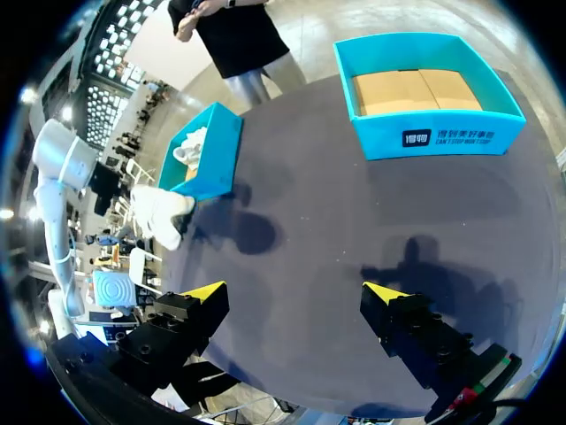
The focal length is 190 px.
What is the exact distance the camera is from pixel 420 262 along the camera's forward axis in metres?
0.28

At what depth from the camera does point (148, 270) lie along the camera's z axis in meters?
2.79

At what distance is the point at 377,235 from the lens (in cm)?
33.8

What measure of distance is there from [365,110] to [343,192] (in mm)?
227

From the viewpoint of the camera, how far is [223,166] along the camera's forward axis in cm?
53.8

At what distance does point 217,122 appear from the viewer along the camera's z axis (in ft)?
1.67

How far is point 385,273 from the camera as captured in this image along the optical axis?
316mm

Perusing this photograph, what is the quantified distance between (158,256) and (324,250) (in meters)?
3.30

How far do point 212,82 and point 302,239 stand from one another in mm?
4236

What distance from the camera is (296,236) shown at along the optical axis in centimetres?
42.4

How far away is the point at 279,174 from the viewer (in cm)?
48.2

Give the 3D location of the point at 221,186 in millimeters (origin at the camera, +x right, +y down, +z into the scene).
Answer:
(-225, -96, 531)

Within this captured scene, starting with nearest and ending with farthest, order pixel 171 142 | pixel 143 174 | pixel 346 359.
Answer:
pixel 346 359, pixel 171 142, pixel 143 174

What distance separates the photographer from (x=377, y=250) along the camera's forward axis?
333 mm

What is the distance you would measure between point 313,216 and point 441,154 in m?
0.32

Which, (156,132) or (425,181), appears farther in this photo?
(156,132)

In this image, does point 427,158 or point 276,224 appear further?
point 276,224

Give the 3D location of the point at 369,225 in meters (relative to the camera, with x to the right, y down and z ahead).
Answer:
(0.146, 0.015, 0.349)

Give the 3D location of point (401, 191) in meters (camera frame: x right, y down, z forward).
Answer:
(0.210, -0.052, 0.326)

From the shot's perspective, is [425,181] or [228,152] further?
[228,152]

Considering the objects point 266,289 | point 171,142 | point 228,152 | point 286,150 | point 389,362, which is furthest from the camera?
point 171,142

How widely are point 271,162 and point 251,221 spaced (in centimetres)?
17.4

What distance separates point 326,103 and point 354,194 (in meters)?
0.29
